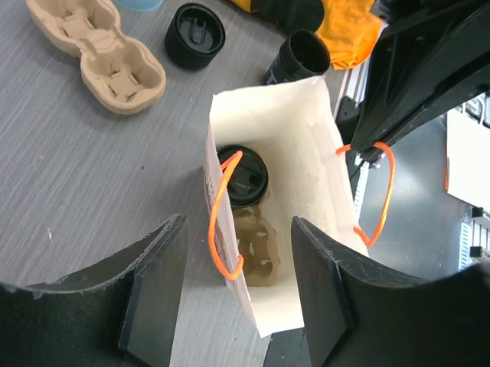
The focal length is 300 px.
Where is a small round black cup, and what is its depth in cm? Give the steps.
Location: (194, 37)
Opposite edges: (170, 25), (220, 50)
Span in pixels = √((220 - 170)² + (50 - 25)²) = 56 px
Physical span ≈ 8.7 cm
Depth = focal length × physical span / span in pixels = 300 × 8.7 / 56 = 46.6 cm
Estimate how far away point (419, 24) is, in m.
0.17
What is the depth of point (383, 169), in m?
0.71
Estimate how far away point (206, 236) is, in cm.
49.7
